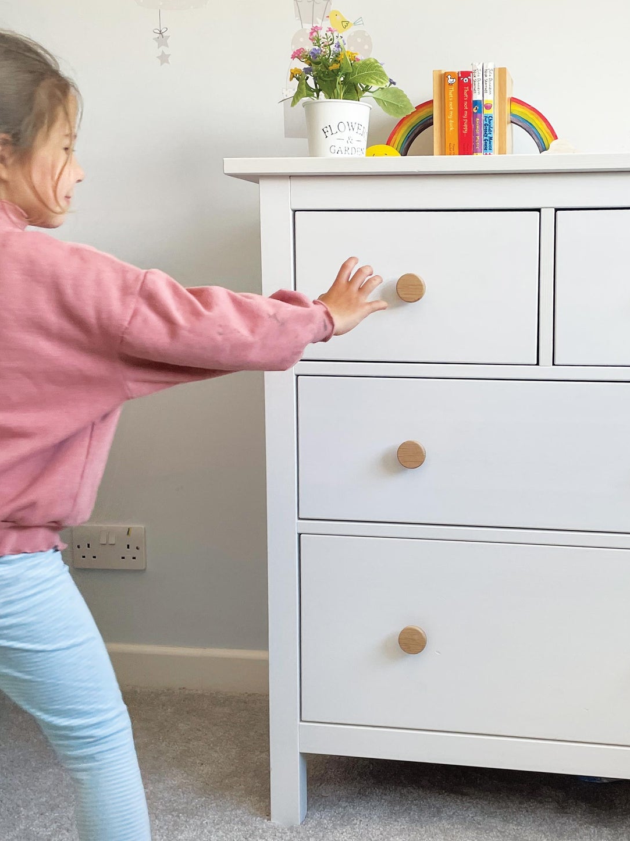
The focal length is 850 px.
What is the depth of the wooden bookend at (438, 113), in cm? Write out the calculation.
Edges: (438, 70), (439, 155)
Actual size ~ 13.1 cm
Apparent size = sqrt((439 - 438)**2 + (155 - 70)**2) = 85 px
Distance from the camera = focal length * actual size / apparent size = 850 * 13.1 / 85 = 131.0 cm
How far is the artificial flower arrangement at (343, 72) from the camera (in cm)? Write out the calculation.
Edges: (289, 96), (413, 110)
Actual size ~ 19.1 cm
Apparent size = sqrt((413 - 289)**2 + (110 - 96)**2) = 125 px
Distance from the camera = focal length * actual size / apparent size = 850 * 19.1 / 125 = 129.9 cm
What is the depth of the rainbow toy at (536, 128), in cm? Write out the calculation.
Edges: (510, 100), (551, 142)
Actual size ~ 10.0 cm
Apparent size = sqrt((551 - 510)**2 + (142 - 100)**2) = 59 px
Distance from the camera = focal length * actual size / apparent size = 850 * 10.0 / 59 = 144.1 cm
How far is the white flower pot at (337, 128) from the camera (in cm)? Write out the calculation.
Edges: (305, 124), (369, 124)
Actual size ~ 9.5 cm
Apparent size = 369 - 305 = 64 px
Distance from the camera = focal length * actual size / apparent size = 850 * 9.5 / 64 = 126.2 cm
